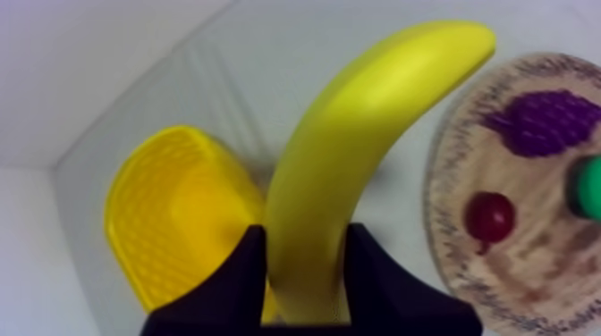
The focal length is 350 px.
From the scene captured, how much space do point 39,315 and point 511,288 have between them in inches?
30.01

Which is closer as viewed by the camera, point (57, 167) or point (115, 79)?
point (115, 79)

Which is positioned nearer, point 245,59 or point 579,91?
point 579,91

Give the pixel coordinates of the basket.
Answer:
(170, 215)

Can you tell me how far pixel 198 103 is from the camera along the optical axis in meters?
0.48

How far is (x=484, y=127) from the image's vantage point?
0.34 m

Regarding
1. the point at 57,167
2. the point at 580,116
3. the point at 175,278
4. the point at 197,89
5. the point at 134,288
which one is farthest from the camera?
the point at 57,167

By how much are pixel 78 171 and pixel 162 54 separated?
0.28m

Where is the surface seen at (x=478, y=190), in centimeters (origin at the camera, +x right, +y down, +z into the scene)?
(19.5, 2.2, 34.2)

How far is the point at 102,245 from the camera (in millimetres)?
537

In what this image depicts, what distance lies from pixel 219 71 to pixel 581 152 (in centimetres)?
48.7

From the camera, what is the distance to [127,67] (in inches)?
19.68

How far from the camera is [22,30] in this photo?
0.32 m

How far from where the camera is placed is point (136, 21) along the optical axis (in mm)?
431

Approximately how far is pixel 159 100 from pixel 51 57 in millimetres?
194

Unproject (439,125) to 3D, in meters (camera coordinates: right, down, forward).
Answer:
(0.153, -0.050, 0.357)

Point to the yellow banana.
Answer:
(358, 152)

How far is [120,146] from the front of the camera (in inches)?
20.90

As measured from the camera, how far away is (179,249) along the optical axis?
45.1 cm
